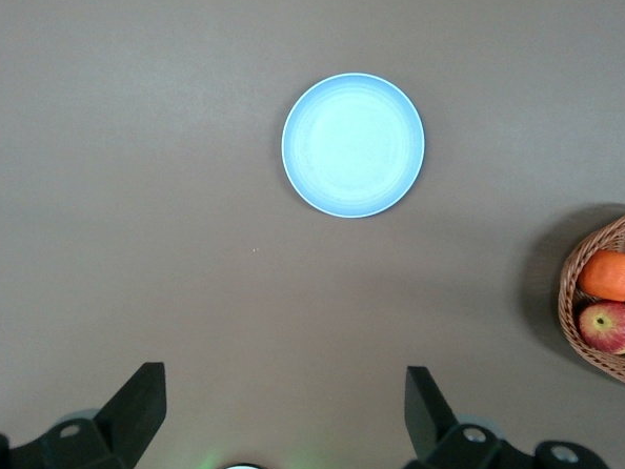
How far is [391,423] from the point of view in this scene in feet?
2.239

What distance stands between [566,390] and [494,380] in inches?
4.67

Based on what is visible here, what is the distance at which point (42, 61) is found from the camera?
595 millimetres

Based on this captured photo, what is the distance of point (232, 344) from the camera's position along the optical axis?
2.193ft

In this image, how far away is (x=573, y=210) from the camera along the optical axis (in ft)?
1.962

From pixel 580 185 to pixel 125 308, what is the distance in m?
0.727

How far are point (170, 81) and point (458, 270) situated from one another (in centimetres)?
51.3

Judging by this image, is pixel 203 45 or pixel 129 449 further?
pixel 203 45

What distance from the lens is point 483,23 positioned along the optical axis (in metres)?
0.554

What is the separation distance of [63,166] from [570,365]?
33.73 inches

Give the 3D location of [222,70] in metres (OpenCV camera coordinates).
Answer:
(-0.129, -0.235, 0.584)

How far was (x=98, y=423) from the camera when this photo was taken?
114 mm

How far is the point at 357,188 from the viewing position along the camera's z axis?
0.601 m

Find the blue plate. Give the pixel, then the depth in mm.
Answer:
(351, 145), 590 mm

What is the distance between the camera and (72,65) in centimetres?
59.4

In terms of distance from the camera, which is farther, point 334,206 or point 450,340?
point 450,340

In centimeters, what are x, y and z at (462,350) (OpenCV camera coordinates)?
(24.0, 18.6, 65.0)

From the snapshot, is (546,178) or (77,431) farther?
(546,178)
